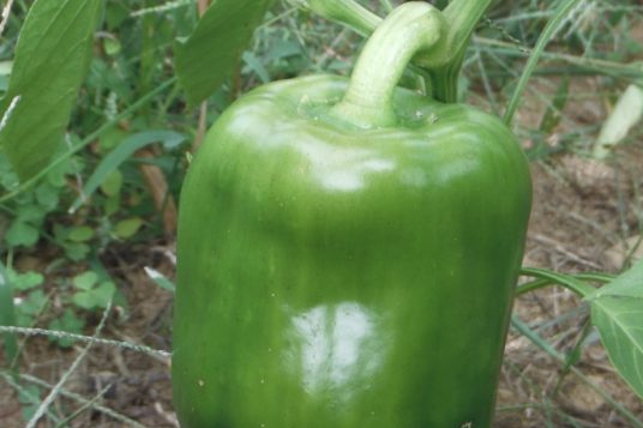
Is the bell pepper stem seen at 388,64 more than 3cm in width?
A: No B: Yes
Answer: A
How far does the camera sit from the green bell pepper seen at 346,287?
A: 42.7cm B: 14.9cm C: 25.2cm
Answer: A
